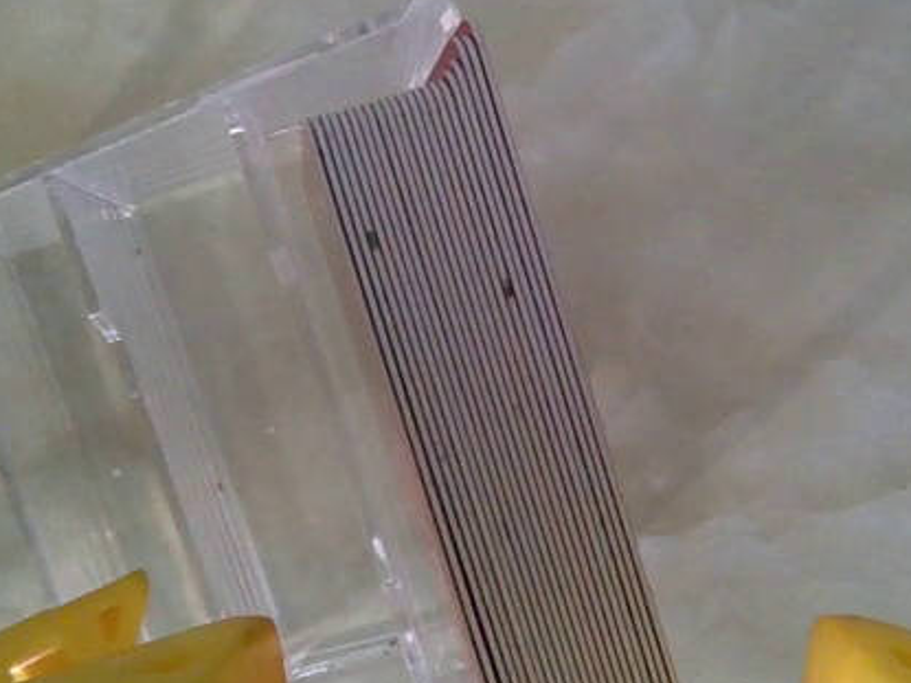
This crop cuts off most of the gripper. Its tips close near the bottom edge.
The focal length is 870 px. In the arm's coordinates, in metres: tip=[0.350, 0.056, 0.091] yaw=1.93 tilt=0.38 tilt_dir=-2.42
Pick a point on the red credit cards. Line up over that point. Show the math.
Red credit cards: pixel (484, 457)
Spot straight below the gripper: (546, 652)
Offset right in the picture ≈ -0.006 m
Offset up in the picture ≈ 0.021 m
Picture right, in the arm's axes = (cos(yaw), sin(yaw)) = (cos(1.93), sin(1.93)) = (-0.352, 0.936)
Picture up, in the arm's axes = (-sin(yaw), cos(yaw)) = (-0.936, -0.352)
Move = offset right × picture right + offset up × picture up = -0.006 × (-0.352, 0.936) + 0.021 × (-0.936, -0.352) = (-0.018, -0.013) m
Goal = tip + move = (0.350, 0.056) + (-0.018, -0.013) = (0.332, 0.043) m
Length of the move = √((-0.018)² + (-0.013)²) = 0.022 m
Lined up already (within 0.02 m)? 0.022 ≥ 0.02, so no
